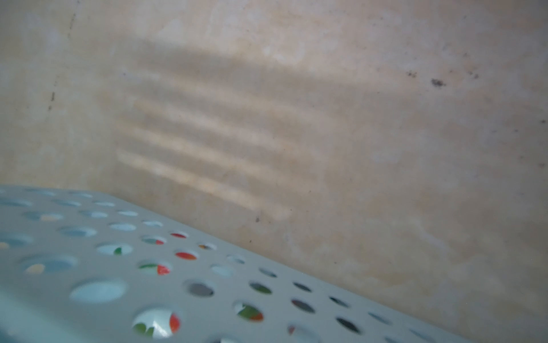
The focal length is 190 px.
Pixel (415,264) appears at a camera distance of 9.0 centimetres.
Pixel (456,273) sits 8.7 centimetres from the camera.
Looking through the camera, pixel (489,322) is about 8.3 centimetres away.
